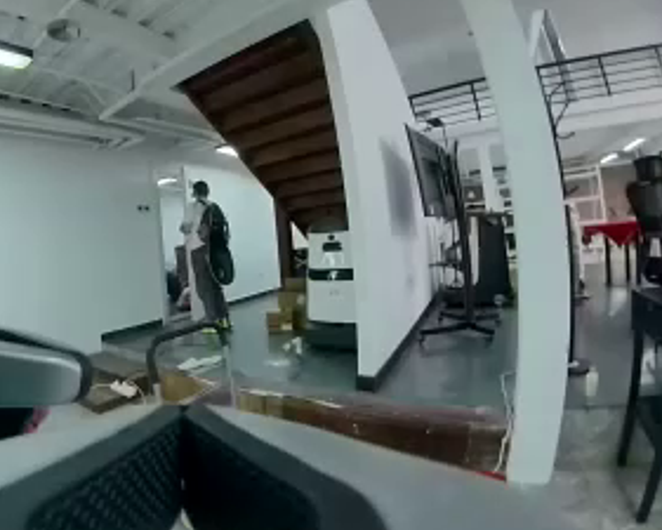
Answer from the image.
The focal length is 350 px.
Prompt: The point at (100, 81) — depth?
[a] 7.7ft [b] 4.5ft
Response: a

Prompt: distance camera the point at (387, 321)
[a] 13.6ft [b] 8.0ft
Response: b

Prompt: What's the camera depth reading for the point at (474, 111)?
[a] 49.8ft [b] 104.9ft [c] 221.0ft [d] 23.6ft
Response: d

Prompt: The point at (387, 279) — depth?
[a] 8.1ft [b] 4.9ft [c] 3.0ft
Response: a

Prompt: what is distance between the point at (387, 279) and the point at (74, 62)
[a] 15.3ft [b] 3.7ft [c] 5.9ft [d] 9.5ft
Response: d

